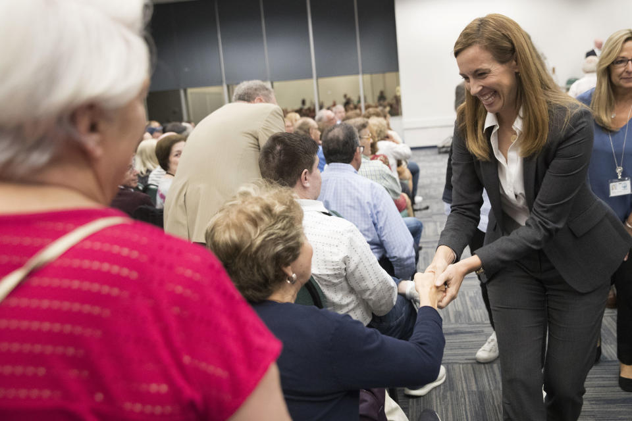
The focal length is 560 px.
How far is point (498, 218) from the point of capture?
1869mm

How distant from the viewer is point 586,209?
1774 millimetres

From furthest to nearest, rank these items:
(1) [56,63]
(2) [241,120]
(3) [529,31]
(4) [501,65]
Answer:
(3) [529,31]
(2) [241,120]
(4) [501,65]
(1) [56,63]

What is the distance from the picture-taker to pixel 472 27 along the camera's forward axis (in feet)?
5.34

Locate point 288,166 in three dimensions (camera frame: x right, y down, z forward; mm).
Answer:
(-117, -188, 2416)

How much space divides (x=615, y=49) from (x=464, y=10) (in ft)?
36.6

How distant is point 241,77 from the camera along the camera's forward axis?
14.2 metres

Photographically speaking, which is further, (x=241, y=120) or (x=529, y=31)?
(x=529, y=31)

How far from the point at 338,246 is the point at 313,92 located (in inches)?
494

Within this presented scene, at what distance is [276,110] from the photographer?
280 centimetres

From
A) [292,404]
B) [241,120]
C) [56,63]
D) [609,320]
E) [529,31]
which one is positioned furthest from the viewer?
[529,31]

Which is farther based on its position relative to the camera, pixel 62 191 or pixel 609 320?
pixel 609 320

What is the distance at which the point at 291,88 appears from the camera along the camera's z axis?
562 inches

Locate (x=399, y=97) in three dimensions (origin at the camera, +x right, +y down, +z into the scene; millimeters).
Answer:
(2043, -2785, 13828)

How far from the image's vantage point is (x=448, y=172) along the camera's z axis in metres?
2.94

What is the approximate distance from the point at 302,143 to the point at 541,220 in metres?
1.11

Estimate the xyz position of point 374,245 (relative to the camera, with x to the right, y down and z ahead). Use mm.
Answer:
(314, 190, 3041)

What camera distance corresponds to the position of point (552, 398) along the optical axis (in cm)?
185

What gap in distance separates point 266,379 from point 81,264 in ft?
0.77

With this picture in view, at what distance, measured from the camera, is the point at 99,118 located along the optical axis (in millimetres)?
585

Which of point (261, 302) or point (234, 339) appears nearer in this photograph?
point (234, 339)

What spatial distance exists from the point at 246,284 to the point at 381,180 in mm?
2937

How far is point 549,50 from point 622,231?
478 inches
